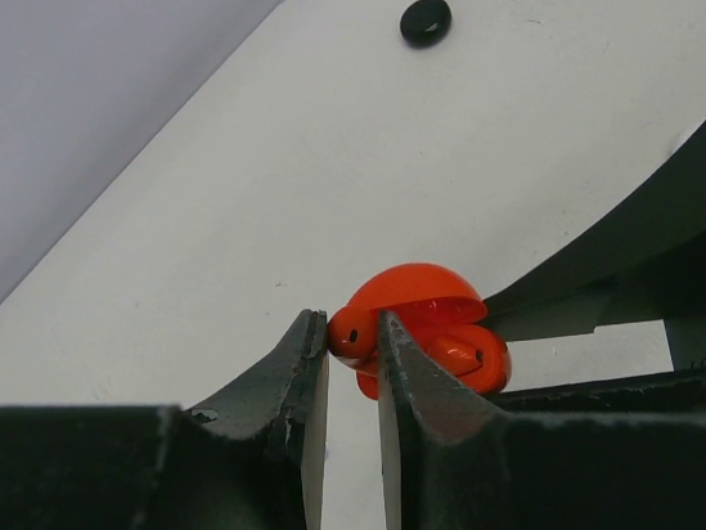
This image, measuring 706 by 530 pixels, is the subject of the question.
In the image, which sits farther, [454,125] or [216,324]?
[216,324]

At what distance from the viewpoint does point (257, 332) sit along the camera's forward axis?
447mm

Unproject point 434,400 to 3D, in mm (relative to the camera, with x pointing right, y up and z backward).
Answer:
(13, -22, -81)

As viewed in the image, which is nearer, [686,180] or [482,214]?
[686,180]

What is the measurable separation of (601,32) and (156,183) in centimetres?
46.8

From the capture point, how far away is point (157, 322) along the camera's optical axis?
503mm

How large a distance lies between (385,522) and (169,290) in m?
0.305

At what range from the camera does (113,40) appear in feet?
1.737

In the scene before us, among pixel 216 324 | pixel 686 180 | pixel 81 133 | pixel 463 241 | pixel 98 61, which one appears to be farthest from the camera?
pixel 81 133

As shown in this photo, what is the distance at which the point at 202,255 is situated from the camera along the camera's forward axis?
50.7 centimetres

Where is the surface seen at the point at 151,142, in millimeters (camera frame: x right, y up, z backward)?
(-243, 148, -604)

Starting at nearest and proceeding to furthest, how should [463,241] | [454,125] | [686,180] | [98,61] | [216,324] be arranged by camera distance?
1. [686,180]
2. [463,241]
3. [454,125]
4. [216,324]
5. [98,61]

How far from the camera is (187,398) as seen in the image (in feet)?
1.498

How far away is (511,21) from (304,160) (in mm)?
225

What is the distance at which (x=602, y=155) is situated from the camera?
368 mm

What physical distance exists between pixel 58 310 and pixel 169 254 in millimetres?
167

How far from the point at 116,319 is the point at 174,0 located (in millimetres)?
348

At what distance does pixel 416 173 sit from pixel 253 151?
0.610 ft

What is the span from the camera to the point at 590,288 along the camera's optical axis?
0.130 metres

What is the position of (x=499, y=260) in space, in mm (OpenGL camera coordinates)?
(109, 3, -376)

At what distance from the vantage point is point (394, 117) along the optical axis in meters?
0.461

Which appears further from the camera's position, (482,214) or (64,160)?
(64,160)

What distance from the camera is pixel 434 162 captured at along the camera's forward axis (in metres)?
0.427
